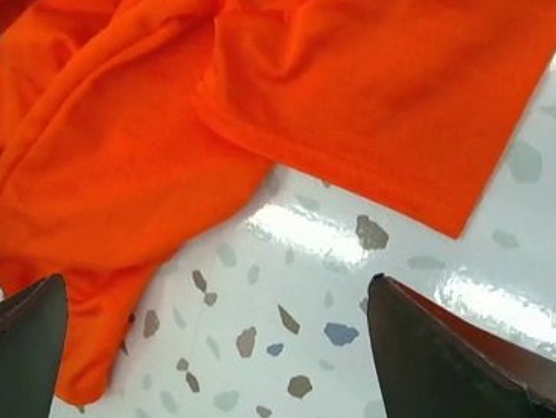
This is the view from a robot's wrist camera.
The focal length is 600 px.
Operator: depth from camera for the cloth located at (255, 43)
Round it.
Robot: Around 30cm.
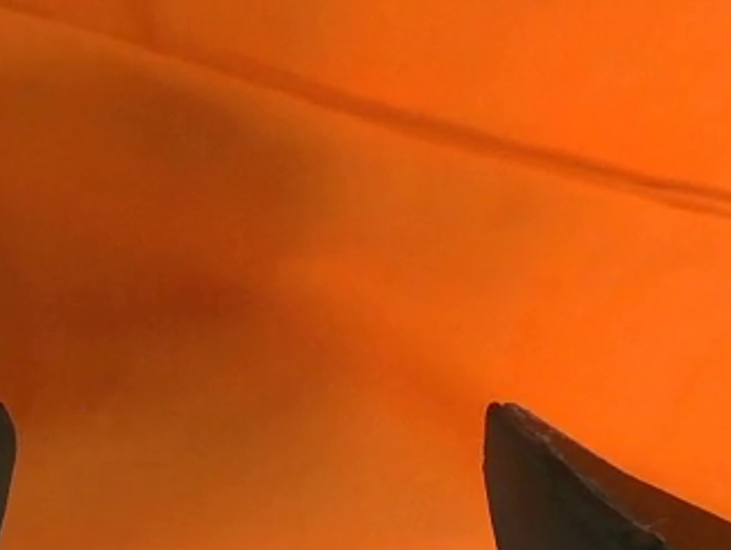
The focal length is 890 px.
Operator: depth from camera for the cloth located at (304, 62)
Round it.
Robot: Around 17cm.
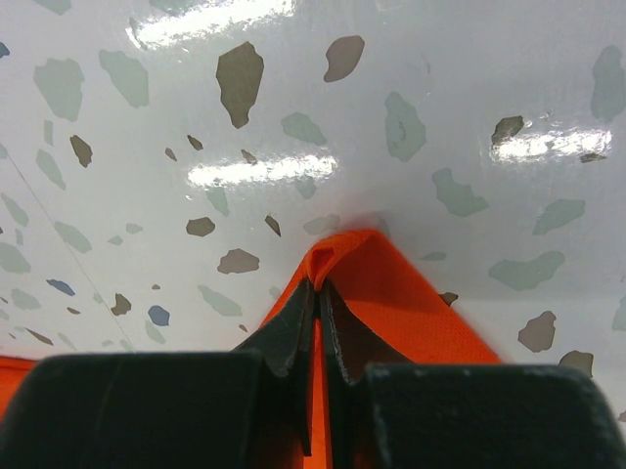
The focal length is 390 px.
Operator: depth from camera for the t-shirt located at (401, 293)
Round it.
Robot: Around 14cm.
